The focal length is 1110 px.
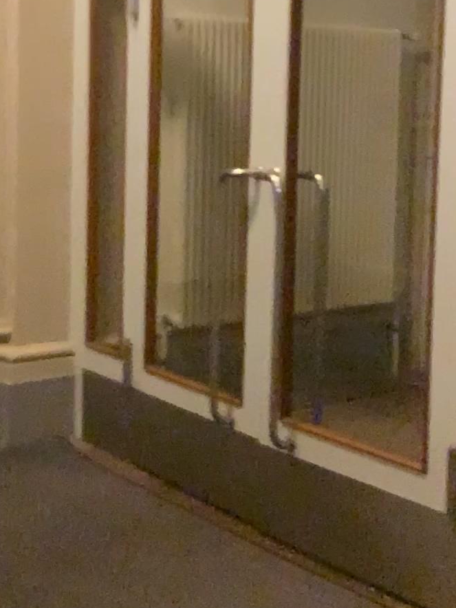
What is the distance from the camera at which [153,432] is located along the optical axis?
4453mm

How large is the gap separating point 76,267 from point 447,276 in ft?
6.84

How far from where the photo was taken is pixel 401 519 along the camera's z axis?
3.40 metres

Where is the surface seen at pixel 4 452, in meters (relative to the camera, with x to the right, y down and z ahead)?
(-0.92, 0.61, 4.63)

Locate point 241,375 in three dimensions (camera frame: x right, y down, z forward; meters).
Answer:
(0.05, 0.25, 3.95)

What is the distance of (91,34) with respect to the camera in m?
4.61

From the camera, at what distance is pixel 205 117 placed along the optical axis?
13.8 feet

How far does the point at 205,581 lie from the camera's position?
351 centimetres

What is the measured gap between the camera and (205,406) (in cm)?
418

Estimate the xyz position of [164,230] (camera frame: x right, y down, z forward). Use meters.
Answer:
(-0.26, -0.29, 4.41)

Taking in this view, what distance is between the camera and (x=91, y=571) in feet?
11.7

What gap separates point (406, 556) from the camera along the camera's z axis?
340cm

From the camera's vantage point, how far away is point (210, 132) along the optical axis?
4196 millimetres
